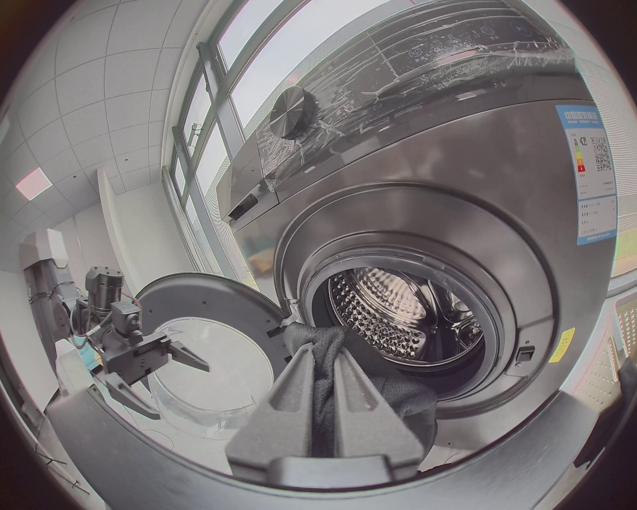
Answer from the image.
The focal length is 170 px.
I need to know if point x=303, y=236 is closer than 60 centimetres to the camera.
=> Yes.
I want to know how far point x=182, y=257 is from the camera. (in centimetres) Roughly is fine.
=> 308 centimetres.
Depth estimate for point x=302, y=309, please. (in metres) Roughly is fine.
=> 0.33 metres.
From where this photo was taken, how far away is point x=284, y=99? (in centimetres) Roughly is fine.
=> 15 centimetres.
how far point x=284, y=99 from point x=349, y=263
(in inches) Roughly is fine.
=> 8 inches.
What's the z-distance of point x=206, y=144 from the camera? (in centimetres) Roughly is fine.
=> 160 centimetres.
